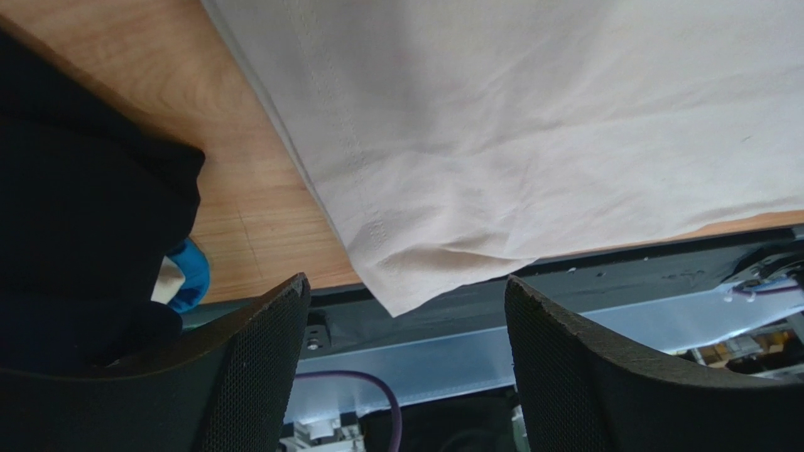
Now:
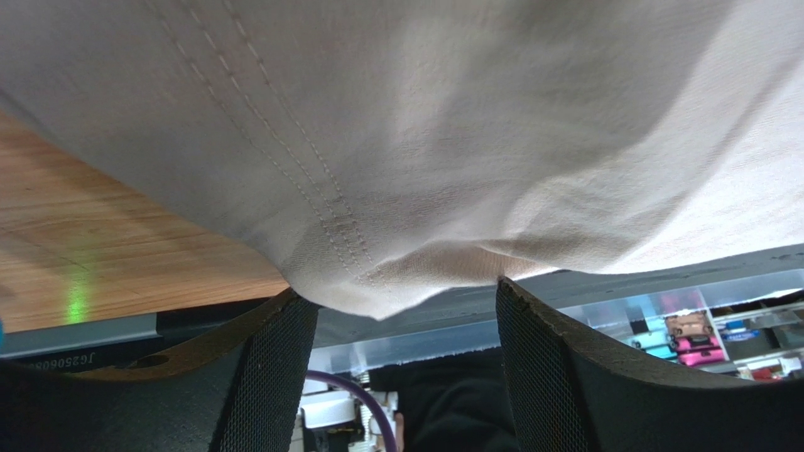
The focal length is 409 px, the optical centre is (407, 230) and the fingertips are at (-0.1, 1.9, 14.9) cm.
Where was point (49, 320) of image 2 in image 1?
[237, 292]
